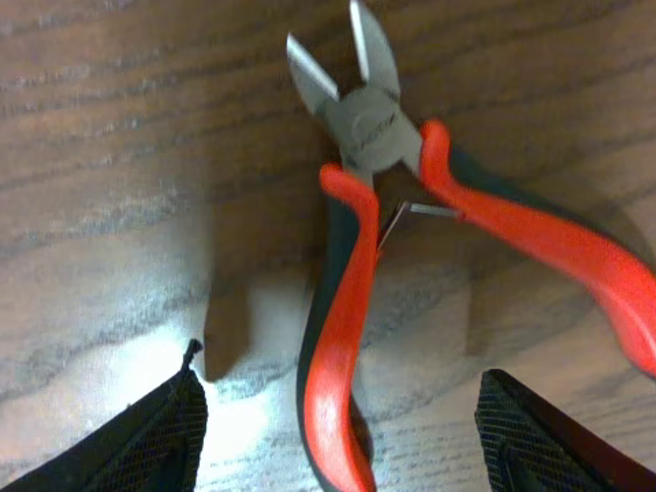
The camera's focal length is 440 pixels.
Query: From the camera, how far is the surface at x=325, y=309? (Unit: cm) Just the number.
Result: 9.1
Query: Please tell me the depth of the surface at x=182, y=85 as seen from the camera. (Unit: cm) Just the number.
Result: 8.8
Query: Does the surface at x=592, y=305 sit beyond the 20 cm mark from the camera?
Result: No.
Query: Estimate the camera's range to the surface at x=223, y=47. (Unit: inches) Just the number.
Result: 3.4
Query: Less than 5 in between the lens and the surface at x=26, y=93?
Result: Yes.
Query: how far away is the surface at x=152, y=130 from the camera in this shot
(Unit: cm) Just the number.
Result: 9.0
